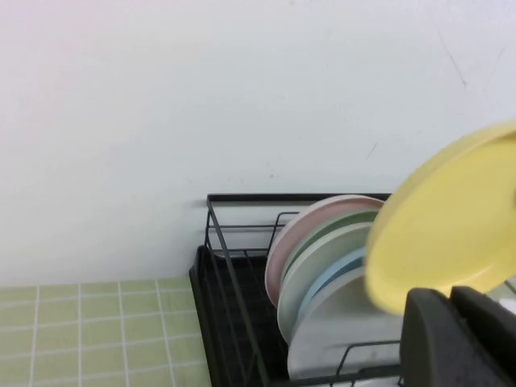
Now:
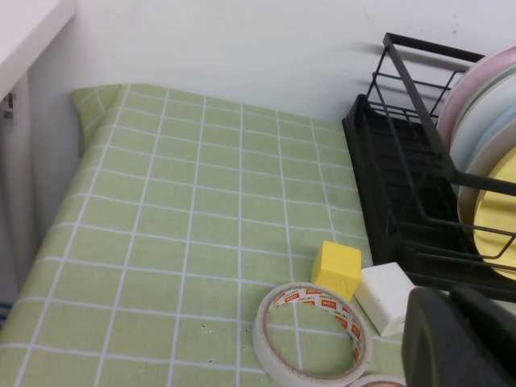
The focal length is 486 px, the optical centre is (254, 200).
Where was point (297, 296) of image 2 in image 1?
out of view
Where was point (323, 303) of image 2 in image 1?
out of view
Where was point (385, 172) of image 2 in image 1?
[230, 337]
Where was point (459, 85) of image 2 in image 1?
[275, 248]
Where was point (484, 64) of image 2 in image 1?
[290, 229]
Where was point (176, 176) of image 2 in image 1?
out of view
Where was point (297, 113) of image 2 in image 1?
[144, 272]
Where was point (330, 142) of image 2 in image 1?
[178, 304]
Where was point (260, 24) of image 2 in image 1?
[82, 208]
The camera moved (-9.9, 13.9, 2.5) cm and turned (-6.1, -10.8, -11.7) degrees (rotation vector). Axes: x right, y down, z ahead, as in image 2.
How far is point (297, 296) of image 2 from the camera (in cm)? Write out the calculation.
Same point in image 1: out of view, so can't triangulate
Estimated depth ~ 41.9 cm
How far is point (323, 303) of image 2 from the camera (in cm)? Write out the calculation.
Same point in image 1: out of view, so can't triangulate
Estimated depth ~ 42.1 cm
